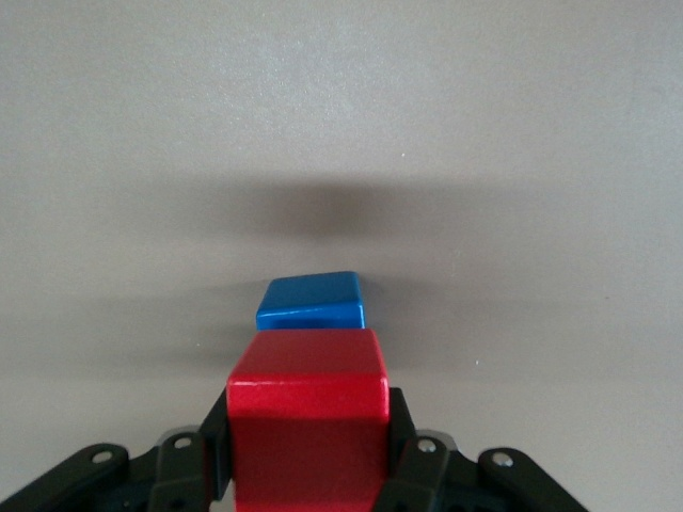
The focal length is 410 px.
the blue cube @ <312, 302> / the red block @ <307, 411> distance ... 7.1 cm
pixel <349, 335> / pixel <192, 239> distance ... 11.1 cm
pixel <38, 210> / pixel <371, 434> distance ... 20.9 cm
pixel <625, 264> / pixel <470, 170> distance ... 11.1 cm
